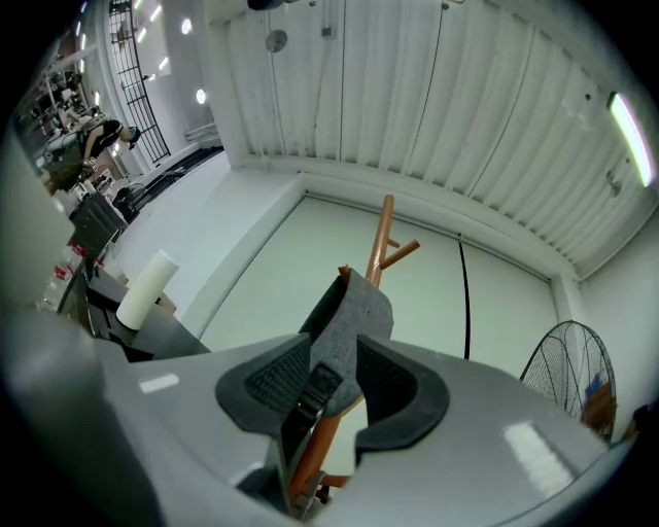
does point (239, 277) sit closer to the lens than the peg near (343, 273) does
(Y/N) N.
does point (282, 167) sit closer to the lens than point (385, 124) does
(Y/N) N.
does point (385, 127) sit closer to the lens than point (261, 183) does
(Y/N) Y.
